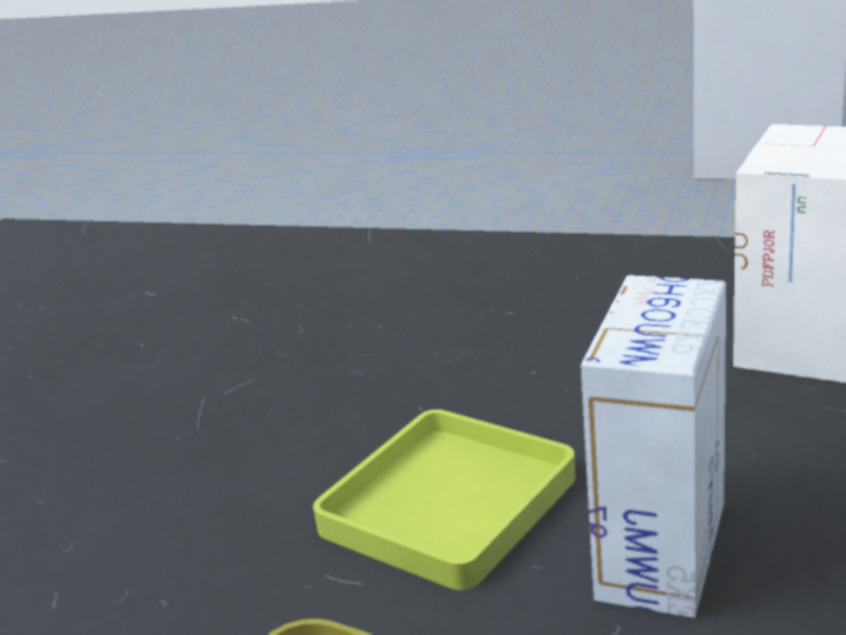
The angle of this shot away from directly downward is 64 deg.
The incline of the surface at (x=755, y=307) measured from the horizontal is 90 deg.
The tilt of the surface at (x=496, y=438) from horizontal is 89 deg.
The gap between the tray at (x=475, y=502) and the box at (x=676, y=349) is 21 mm.
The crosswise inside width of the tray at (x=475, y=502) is 60 mm.
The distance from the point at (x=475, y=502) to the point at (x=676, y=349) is 109 mm.
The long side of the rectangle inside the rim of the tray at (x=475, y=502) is 67 mm.
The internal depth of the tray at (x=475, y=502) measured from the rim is 8 mm.
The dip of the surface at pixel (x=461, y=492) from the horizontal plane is 0 deg.
